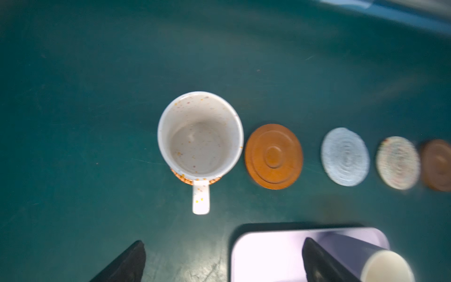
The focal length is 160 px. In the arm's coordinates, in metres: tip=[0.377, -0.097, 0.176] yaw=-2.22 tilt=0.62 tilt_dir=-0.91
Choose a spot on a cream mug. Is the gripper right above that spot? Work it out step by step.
Cream mug: pixel (201, 136)
Spot straight below the gripper: (208, 213)
Offset right in the image ≈ -0.005 m
Offset up in the image ≈ 0.096 m
Image right, in the arm's axes = (cos(yaw), sin(yaw)) = (cos(-2.22), sin(-2.22)) = (-0.605, -0.797)
Image up, in the arm's axes = (-sin(yaw), cos(yaw)) = (0.797, -0.605)
Move = offset right · image right + offset up · image up = -0.005 · (-0.605, -0.797) + 0.096 · (0.797, -0.605) = (0.080, -0.054) m
Target = tip + move = (0.377, -0.097) + (0.080, -0.054) = (0.457, -0.151) m
Length of the move = √(0.080² + (-0.054)²) = 0.097 m
Lined up (within 0.02 m)? 0.097 ≥ 0.02, so no
